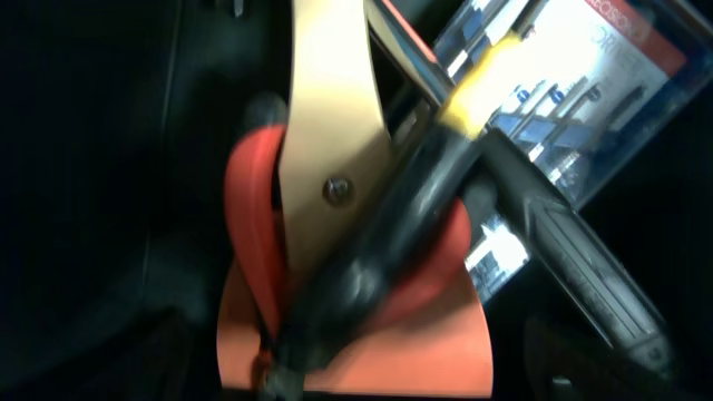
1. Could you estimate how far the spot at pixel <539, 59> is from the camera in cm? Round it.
12 centimetres
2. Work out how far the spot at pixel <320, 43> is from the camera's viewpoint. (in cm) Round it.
9 centimetres
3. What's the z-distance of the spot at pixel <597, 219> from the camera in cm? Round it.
13 centimetres
